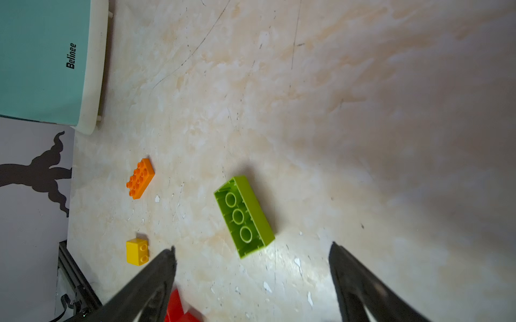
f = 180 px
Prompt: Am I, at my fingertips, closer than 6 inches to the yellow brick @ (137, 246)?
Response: No.

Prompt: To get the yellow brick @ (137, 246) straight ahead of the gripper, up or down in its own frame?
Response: Down.

